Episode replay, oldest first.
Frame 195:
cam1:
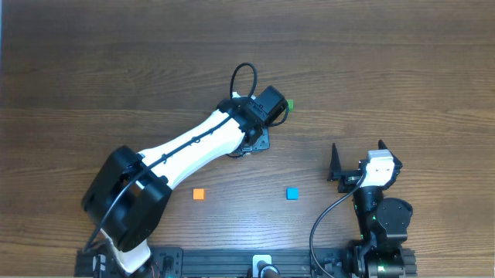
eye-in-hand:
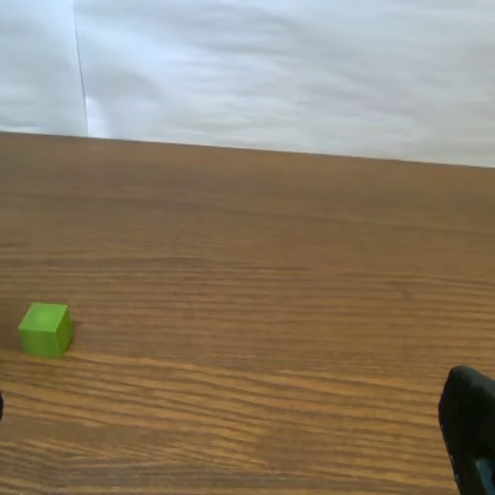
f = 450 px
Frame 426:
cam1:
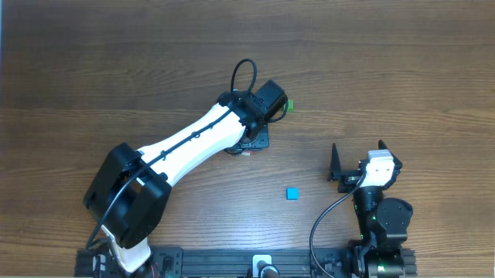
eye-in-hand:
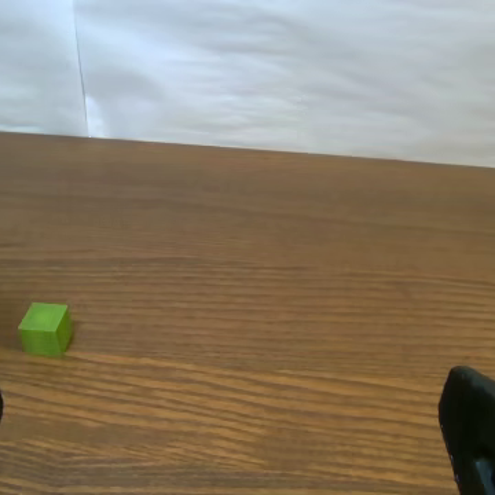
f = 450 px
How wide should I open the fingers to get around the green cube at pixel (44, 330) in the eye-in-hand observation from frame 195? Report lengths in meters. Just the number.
0.037

